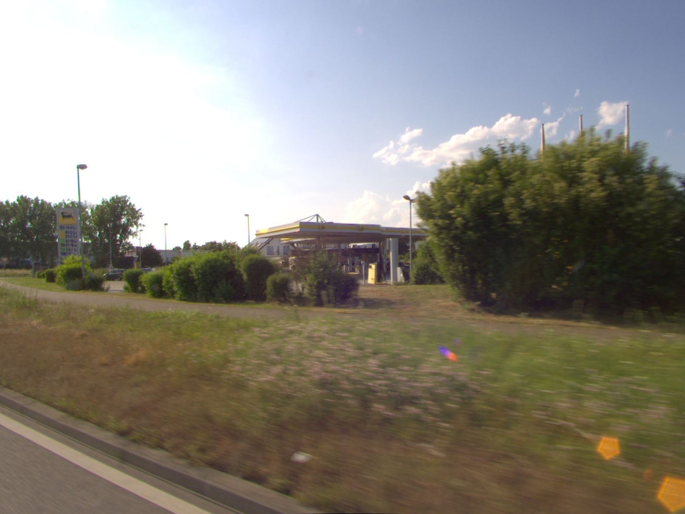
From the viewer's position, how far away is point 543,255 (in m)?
9.49

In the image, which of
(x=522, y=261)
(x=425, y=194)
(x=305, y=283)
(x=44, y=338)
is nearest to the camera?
(x=44, y=338)

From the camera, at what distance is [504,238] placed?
991cm

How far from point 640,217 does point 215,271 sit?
13521 millimetres

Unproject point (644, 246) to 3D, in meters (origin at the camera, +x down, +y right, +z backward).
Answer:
(-0.22, 6.14, -8.47)

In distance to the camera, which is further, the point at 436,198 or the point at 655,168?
the point at 436,198

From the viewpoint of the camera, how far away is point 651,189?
26.6ft

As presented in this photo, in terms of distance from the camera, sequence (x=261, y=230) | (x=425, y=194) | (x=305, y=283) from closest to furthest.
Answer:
(x=425, y=194), (x=305, y=283), (x=261, y=230)

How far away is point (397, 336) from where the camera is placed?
5505mm

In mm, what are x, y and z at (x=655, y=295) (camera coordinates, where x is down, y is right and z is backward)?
(829, 6981, -9262)

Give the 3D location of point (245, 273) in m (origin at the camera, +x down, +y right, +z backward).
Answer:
(0.59, -3.58, -15.67)

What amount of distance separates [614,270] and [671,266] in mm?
2004

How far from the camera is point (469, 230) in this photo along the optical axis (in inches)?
408

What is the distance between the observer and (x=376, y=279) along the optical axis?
27319 mm

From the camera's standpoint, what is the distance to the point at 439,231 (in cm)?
1099

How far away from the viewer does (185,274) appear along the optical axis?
1688cm

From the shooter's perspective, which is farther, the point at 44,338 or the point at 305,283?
the point at 305,283

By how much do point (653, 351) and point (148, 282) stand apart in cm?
1952

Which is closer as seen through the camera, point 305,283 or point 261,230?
point 305,283

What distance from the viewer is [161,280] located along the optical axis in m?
19.7

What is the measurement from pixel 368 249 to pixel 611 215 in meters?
69.3

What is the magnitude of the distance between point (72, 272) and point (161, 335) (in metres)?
25.6

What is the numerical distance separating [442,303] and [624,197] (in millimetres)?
5527
